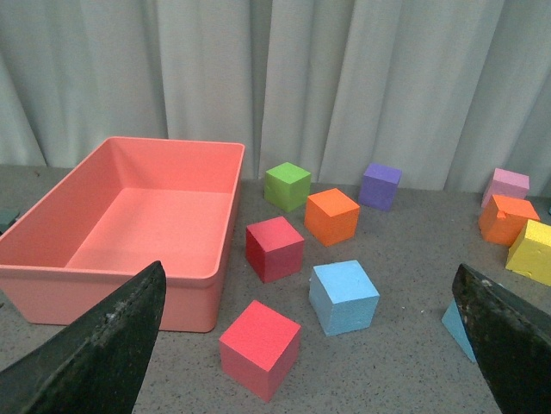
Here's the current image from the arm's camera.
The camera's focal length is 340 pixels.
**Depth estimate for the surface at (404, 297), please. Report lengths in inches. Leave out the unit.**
18.4

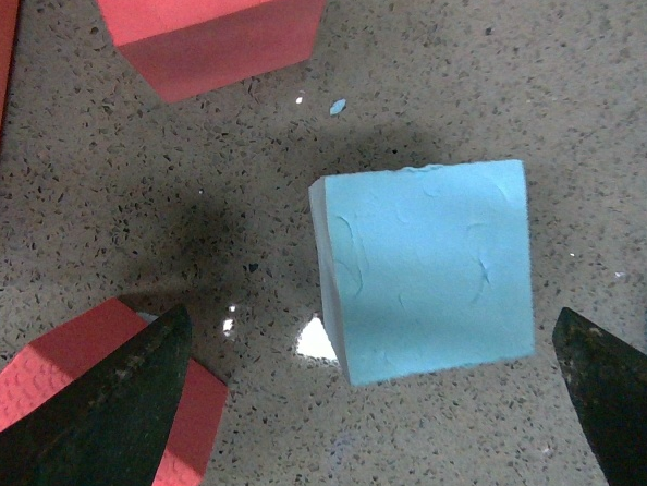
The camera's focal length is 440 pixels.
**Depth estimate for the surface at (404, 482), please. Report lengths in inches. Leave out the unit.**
7.3

